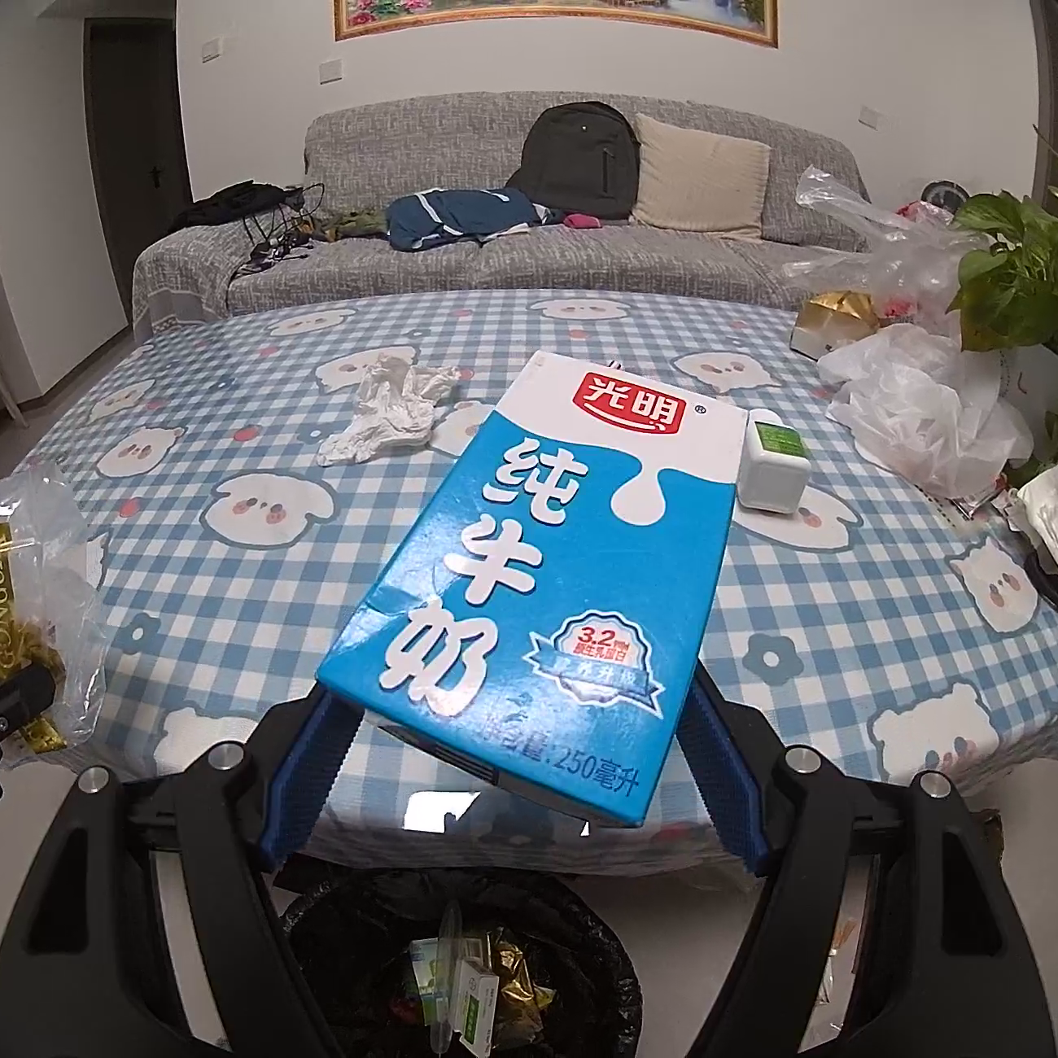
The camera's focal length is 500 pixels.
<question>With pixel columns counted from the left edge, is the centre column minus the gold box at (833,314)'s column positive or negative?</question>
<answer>negative</answer>
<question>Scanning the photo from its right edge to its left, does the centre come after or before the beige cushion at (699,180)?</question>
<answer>after</answer>
